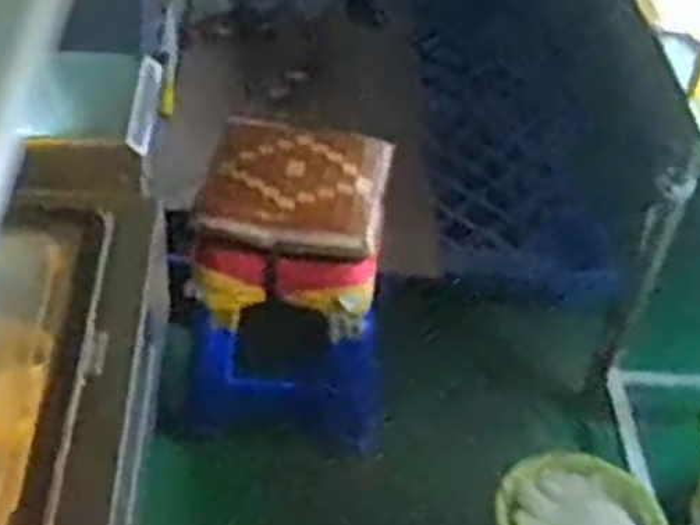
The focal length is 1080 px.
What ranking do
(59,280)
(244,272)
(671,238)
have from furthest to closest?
(244,272), (671,238), (59,280)

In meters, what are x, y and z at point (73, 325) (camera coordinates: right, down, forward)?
(-0.244, 0.056, 0.934)

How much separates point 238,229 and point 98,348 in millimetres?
900

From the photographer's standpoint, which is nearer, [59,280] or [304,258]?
[59,280]

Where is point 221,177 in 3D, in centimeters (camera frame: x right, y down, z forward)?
(-22.9, -15.2, 191.3)

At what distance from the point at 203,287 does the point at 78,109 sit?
76.8 cm

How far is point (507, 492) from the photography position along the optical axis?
1.79 m

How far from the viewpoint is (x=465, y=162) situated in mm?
2611

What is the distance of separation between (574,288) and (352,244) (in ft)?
1.81

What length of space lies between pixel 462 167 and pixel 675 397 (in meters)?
0.80

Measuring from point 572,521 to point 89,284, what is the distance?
3.517 feet

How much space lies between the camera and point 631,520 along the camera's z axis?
5.895 ft

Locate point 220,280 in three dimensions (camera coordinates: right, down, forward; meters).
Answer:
(-0.230, 0.032, 1.900)

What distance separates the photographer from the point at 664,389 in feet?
6.70

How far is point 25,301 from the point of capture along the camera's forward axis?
104.3 cm

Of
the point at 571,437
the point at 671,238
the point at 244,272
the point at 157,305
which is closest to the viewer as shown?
the point at 157,305

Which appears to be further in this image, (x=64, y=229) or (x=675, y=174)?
(x=675, y=174)

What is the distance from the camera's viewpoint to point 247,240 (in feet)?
6.00

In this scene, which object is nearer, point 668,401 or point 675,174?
point 675,174

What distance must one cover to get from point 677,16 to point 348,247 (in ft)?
2.54

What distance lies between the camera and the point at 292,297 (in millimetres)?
1911

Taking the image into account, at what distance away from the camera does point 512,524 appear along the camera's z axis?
1762 millimetres

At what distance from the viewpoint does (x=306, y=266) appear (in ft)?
6.02
